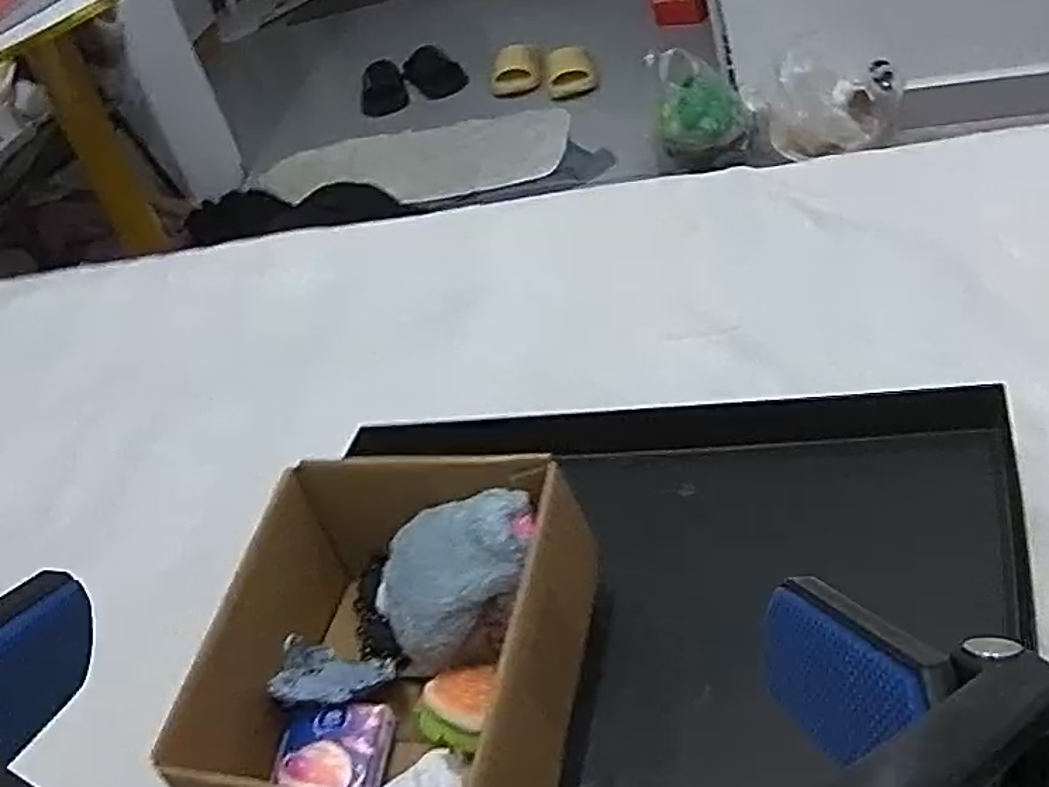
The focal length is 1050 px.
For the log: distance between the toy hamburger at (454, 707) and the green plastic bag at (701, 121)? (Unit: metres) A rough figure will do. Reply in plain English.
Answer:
roughly 1.26 metres
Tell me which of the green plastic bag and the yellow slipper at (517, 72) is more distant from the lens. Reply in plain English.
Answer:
the yellow slipper
